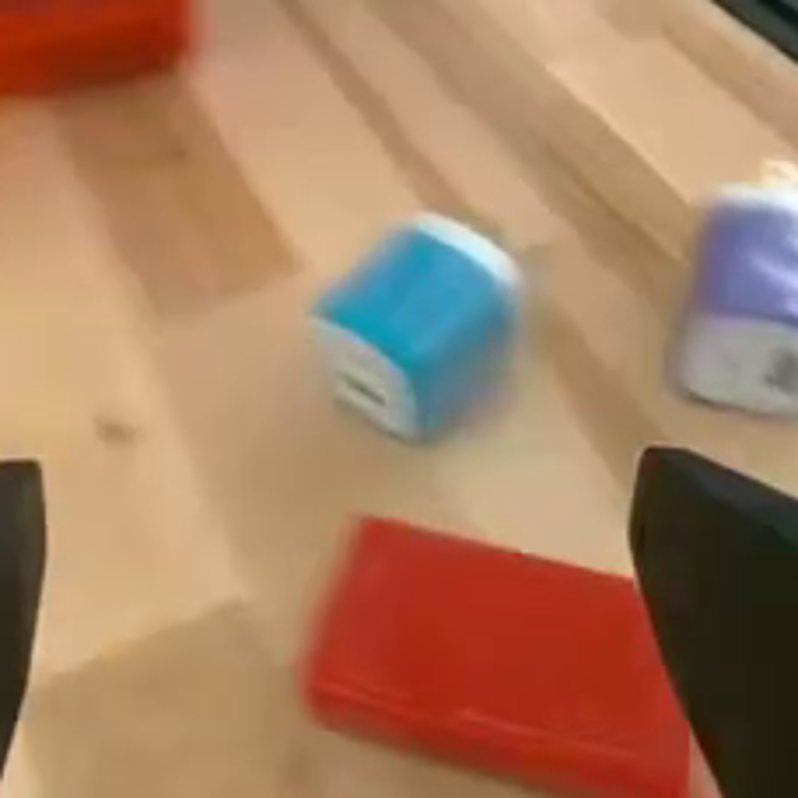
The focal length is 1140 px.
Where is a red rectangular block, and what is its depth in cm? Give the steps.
Position in the image: (488, 659)
Edge pixels: (484, 769), (550, 563)
Apparent span = √((550 - 484)² + (769 - 563)²) = 216 px
Physical span ≈ 3.5 cm
Distance from the camera = focal length · physical span / apparent span = 1140 · 3.5 / 216 = 18.5 cm
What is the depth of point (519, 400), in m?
0.23
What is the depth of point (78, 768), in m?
0.20
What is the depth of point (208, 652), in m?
0.21
